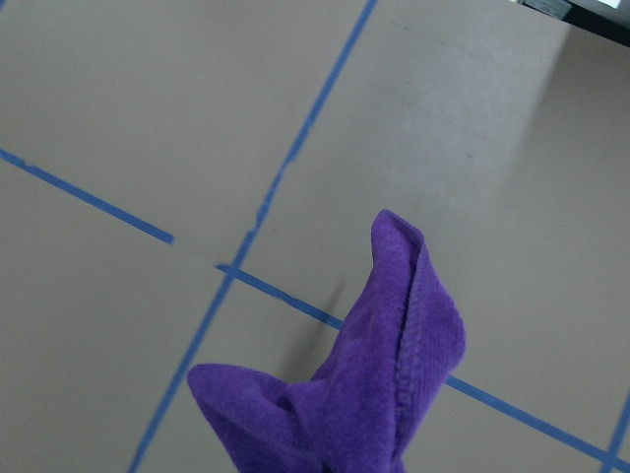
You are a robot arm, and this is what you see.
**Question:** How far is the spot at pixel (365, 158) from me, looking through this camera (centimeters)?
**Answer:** Looks like 48.6 centimeters.

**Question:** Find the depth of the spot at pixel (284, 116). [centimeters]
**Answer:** Estimated at 49.9 centimeters.

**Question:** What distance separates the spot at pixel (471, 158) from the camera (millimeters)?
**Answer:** I'd say 479 millimeters.

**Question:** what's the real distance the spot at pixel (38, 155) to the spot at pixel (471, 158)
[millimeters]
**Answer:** That's roughly 475 millimeters.

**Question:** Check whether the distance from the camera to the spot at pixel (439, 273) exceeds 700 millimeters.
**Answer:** No.

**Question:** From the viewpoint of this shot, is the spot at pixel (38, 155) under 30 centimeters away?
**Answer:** No.

